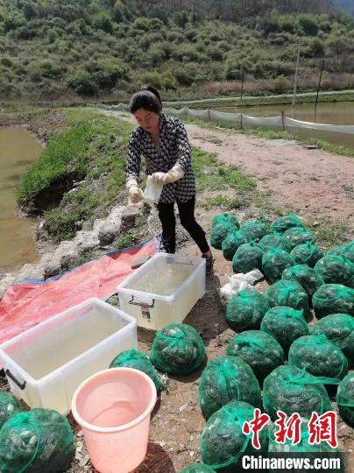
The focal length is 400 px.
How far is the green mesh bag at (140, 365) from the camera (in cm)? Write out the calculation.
Edges: (112, 360), (162, 386)
Physical size ≈ 33.6 cm
Size in pixels = √((162 − 112)² + (386 − 360)²) = 56 px
Distance = focal length × physical size ÷ size in pixels = 400 × 33.6 ÷ 56 = 240.0 cm
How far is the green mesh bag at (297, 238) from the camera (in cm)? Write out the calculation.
Edges: (286, 239), (313, 232)
Physical size ≈ 25.7 cm
Size in pixels = √((313 − 286)² + (239 − 232)²) = 28 px
Distance = focal length × physical size ÷ size in pixels = 400 × 25.7 ÷ 28 = 367.1 cm
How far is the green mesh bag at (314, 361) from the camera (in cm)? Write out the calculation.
Edges: (291, 344), (348, 370)
Physical size ≈ 35.9 cm
Size in pixels = √((348 − 291)² + (370 − 344)²) = 63 px
Distance = focal length × physical size ÷ size in pixels = 400 × 35.9 ÷ 63 = 227.9 cm
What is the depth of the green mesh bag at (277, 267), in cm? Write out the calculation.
Edges: (290, 254), (265, 279)
Physical size ≈ 29.2 cm
Size in pixels = √((290 − 265)² + (279 − 254)²) = 35 px
Distance = focal length × physical size ÷ size in pixels = 400 × 29.2 ÷ 35 = 333.7 cm
